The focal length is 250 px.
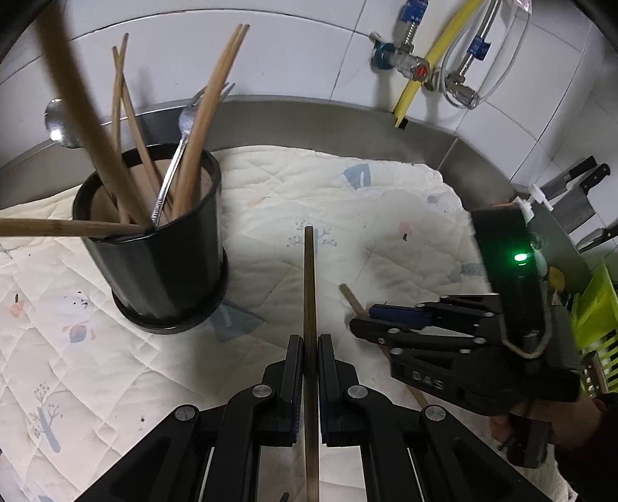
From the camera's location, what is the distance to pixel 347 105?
303mm

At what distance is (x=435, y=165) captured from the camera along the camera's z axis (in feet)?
1.562

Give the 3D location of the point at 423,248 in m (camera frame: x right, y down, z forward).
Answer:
(0.154, -0.006, 0.319)

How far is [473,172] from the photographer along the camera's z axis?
16.63 inches

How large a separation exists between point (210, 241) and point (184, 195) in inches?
1.65

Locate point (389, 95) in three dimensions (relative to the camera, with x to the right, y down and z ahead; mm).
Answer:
(121, -245, 326)

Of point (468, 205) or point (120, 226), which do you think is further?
point (468, 205)

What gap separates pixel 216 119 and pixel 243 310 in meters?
0.202

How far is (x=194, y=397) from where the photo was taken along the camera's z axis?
0.152 meters

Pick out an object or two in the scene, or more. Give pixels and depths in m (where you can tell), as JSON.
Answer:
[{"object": "black utensil holder", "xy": [159, 257], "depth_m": 0.121}, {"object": "valve", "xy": [410, 69], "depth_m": 0.223}, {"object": "loose spoon", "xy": [57, 121]}, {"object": "dark chopstick", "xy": [309, 278]}, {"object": "green rack", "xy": [599, 319]}]

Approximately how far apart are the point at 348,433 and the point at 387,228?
0.289 metres

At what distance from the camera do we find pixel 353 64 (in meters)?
0.266

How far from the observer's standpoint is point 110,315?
16.8 cm

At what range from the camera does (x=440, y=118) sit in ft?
1.316

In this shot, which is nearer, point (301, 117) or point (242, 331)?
point (242, 331)

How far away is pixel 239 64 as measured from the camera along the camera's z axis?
0.708 ft

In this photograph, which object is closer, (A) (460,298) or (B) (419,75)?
(A) (460,298)

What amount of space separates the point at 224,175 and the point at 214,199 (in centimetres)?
15.9
